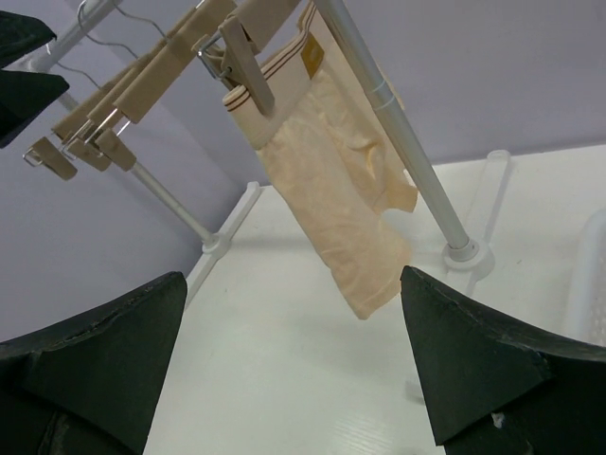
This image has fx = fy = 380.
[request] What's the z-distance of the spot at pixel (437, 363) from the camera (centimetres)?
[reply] 10.8
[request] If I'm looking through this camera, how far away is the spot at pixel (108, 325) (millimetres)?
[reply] 92
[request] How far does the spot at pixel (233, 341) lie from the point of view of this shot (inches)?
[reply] 24.3
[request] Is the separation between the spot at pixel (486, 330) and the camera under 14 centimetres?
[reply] yep
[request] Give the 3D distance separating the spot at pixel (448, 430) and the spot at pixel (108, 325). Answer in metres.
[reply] 0.094
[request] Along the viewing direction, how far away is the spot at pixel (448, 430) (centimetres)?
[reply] 10.1
